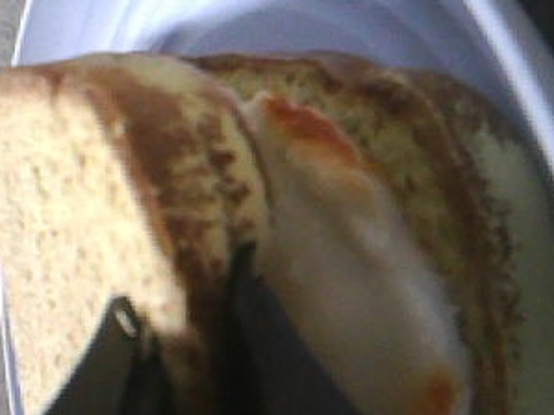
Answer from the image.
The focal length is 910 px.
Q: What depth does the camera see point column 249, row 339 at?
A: 10 centimeters
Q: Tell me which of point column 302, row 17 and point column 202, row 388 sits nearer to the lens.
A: point column 202, row 388
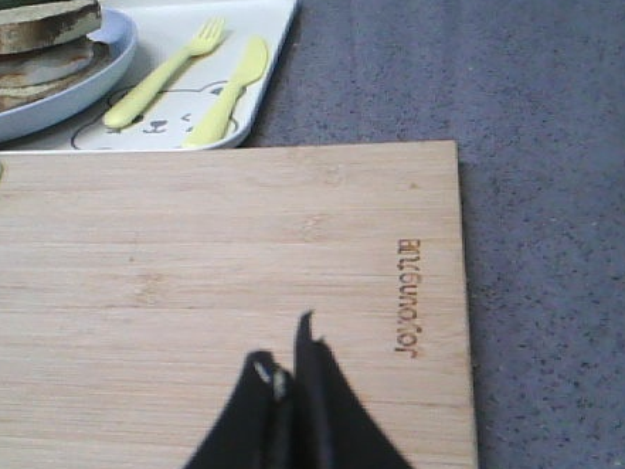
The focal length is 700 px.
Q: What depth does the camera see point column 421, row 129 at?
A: 43 centimeters
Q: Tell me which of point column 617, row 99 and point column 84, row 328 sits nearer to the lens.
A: point column 84, row 328
